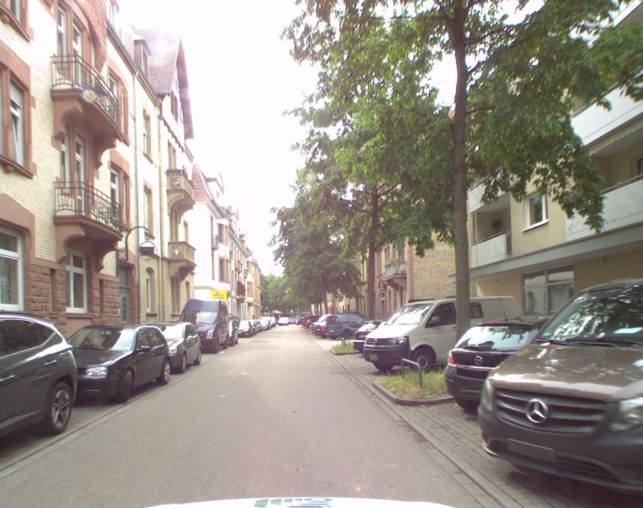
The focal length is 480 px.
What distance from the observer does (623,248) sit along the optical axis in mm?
13792

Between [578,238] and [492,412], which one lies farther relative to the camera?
[578,238]

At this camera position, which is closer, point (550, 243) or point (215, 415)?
point (215, 415)

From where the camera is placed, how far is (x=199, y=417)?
708 centimetres

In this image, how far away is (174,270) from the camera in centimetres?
2495

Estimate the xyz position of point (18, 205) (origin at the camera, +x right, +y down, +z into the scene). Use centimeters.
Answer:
(-747, -117, 1150)

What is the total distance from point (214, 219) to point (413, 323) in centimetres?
3361

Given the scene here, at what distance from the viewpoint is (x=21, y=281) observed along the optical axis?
11613mm

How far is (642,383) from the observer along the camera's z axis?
3.65 metres

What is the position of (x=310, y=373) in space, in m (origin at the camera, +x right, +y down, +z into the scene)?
(-0.36, 3.35, 13.31)

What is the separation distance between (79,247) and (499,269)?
1535cm

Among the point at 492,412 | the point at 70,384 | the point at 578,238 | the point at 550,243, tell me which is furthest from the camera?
the point at 550,243

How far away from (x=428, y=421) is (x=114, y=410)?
16.9 feet

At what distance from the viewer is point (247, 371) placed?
539 inches

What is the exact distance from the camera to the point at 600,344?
4468 mm

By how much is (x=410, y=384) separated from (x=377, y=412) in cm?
211

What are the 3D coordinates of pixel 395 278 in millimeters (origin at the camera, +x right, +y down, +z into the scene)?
(5187, 1844, 35133)

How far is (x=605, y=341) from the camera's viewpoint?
4.43m

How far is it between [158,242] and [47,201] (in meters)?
10.9

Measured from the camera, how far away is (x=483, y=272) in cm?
2095

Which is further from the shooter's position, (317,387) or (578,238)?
(578,238)

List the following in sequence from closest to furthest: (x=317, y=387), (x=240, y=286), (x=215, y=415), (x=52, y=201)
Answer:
(x=215, y=415) < (x=317, y=387) < (x=52, y=201) < (x=240, y=286)

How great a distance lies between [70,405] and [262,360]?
37.1 ft
